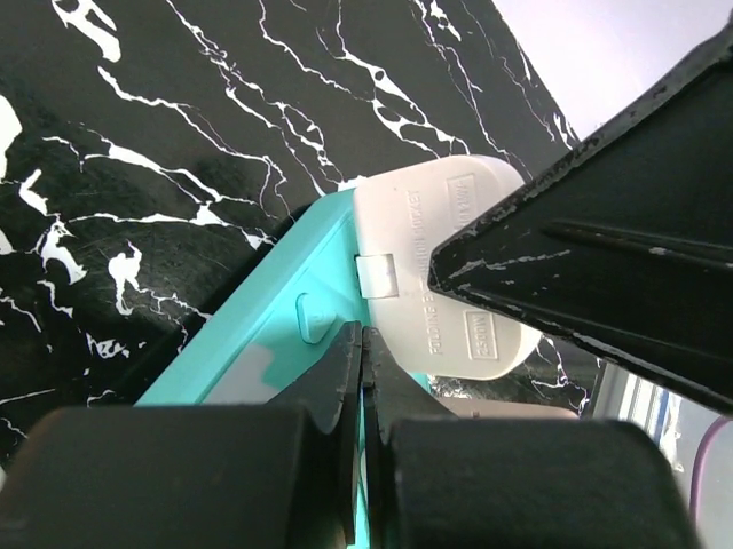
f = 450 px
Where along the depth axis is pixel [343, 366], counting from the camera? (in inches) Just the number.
4.1

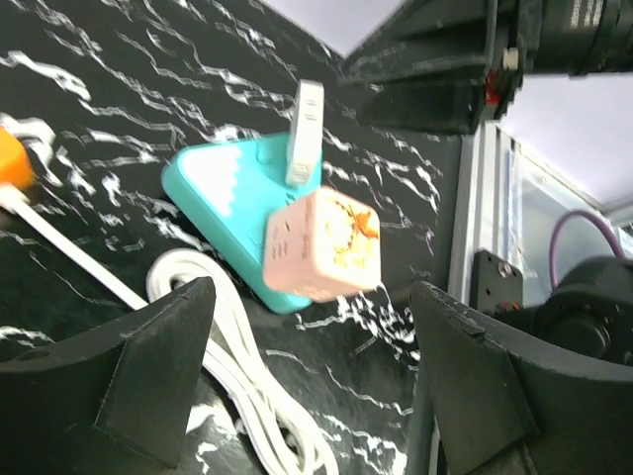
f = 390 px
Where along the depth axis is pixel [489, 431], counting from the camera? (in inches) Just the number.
3.3

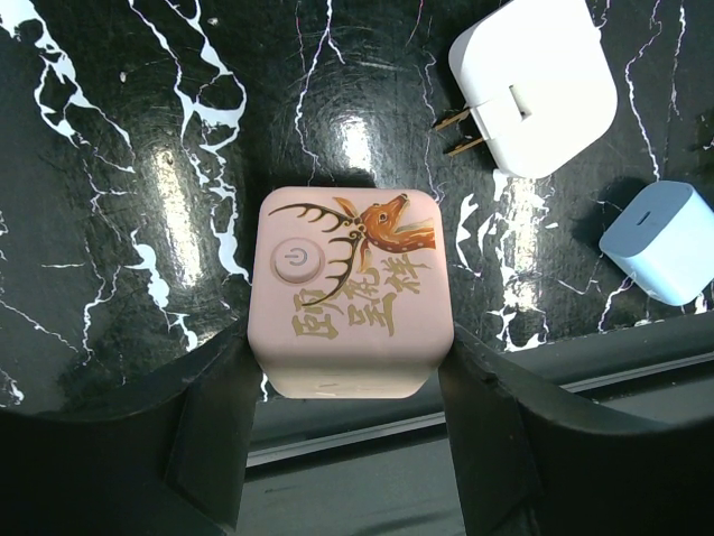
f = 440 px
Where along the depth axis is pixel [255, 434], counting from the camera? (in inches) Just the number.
8.6

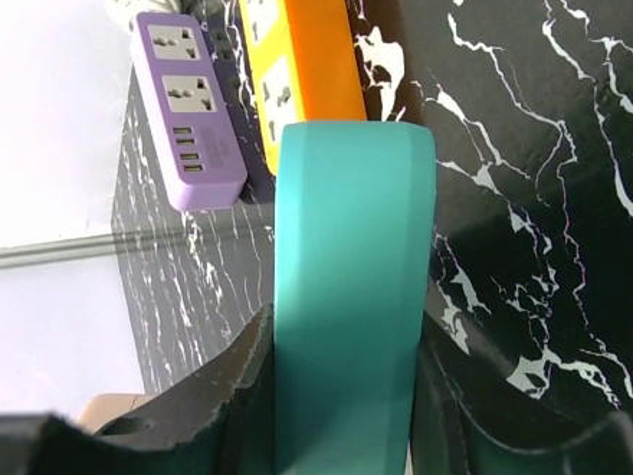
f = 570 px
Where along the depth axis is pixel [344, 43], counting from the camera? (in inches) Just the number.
9.9

